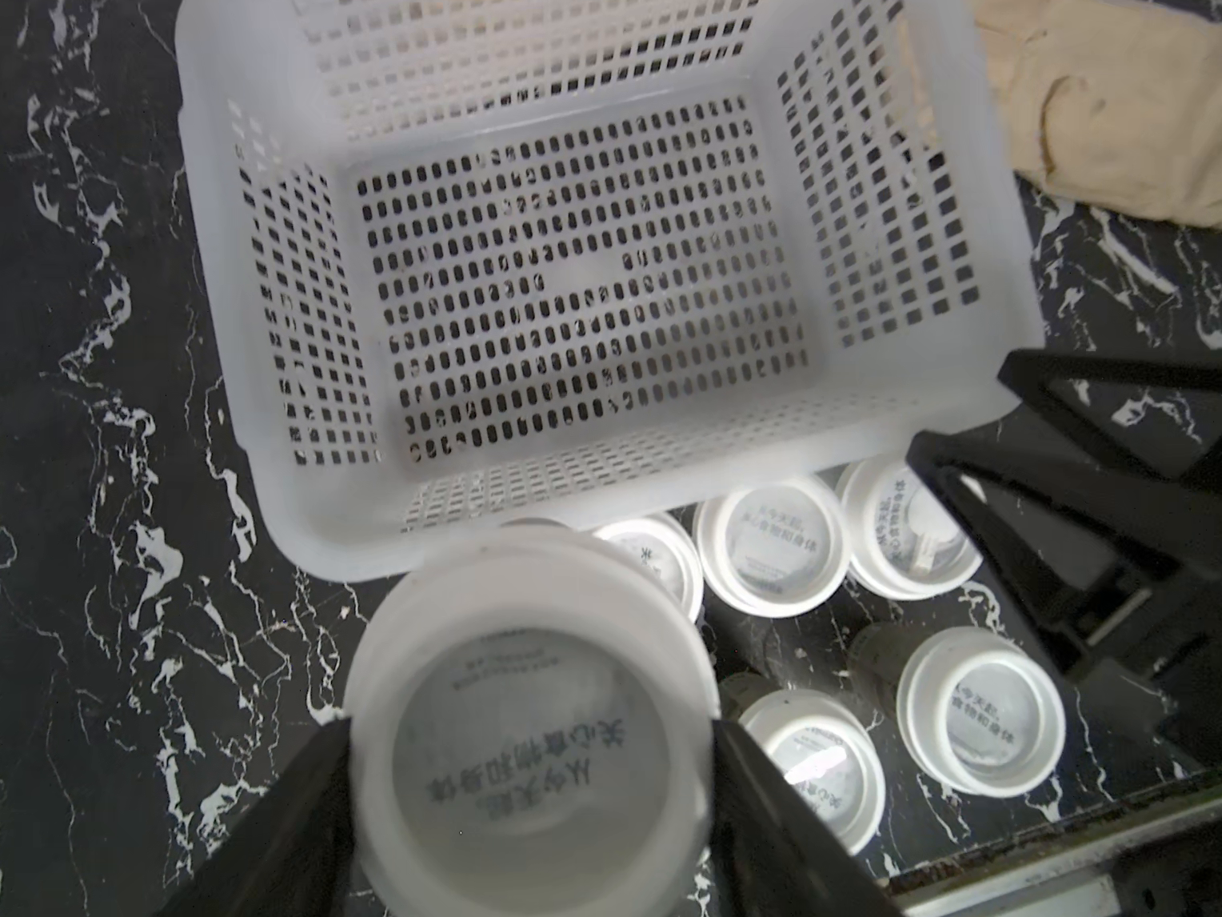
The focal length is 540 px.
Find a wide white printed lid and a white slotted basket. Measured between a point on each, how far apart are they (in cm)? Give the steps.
Wide white printed lid: pixel (772, 548), depth ~ 26.2 cm
White slotted basket: pixel (618, 245), depth ~ 33.0 cm
Gap across the image ~ 17.5 cm
Depth gap = 33.0 - 26.2 = 6.8 cm
Distance = sqrt(gap across the image**2 + depth gap**2) = sqrt(17.5**2 + 6.8**2) = 18.8 cm
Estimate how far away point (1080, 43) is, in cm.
34.0
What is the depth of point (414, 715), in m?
0.08
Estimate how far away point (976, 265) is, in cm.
24.8
